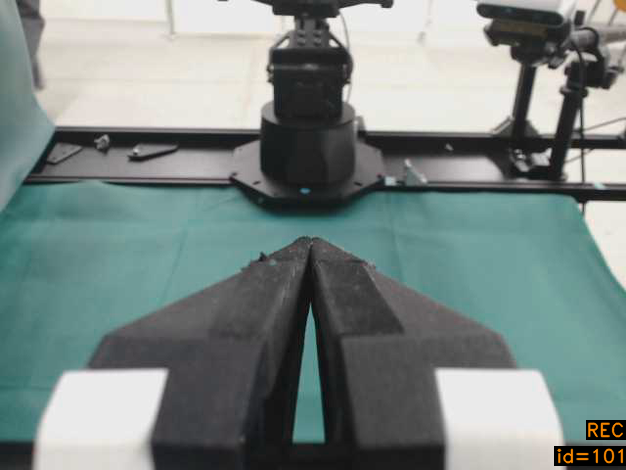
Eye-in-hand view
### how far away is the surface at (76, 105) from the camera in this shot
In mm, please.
2606 millimetres.

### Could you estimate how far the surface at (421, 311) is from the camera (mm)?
74 millimetres.

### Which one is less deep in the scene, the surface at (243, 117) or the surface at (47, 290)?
The surface at (47, 290).

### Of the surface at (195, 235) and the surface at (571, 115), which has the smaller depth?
The surface at (195, 235).

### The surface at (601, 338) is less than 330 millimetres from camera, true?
No.

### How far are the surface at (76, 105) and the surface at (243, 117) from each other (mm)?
706 millimetres.

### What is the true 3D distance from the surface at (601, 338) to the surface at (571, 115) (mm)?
348 millimetres.

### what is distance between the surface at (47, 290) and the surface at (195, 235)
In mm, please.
151 millimetres.

